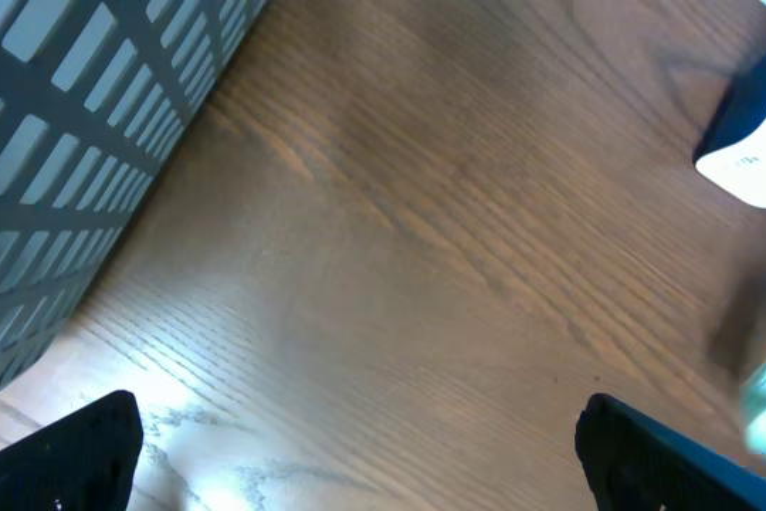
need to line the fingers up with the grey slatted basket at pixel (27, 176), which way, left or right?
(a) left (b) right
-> a
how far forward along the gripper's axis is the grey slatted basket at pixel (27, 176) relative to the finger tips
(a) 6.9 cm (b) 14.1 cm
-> a
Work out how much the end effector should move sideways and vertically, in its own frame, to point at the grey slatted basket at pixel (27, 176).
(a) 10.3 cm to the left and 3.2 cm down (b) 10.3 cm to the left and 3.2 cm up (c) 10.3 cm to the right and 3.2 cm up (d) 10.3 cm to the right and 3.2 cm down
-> b
